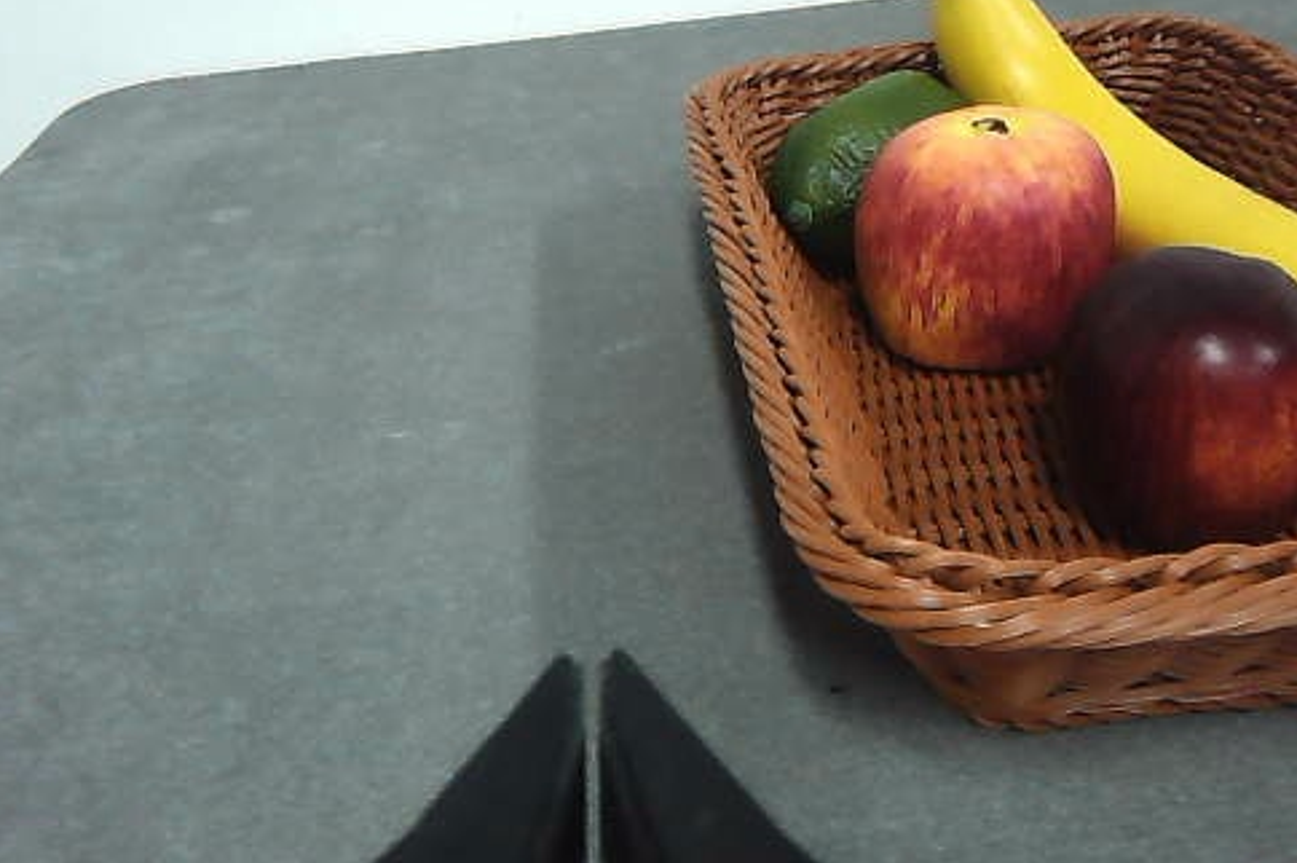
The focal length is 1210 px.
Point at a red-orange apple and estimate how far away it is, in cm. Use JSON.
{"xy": [987, 210], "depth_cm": 31.4}
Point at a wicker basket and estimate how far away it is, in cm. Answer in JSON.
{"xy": [923, 502], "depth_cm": 30.7}
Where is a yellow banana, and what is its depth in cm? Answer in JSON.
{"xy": [1006, 54], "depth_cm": 39.2}
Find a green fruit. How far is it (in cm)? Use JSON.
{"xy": [826, 154], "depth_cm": 38.2}
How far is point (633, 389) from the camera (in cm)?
38.5
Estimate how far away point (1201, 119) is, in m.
0.42
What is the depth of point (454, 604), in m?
0.31
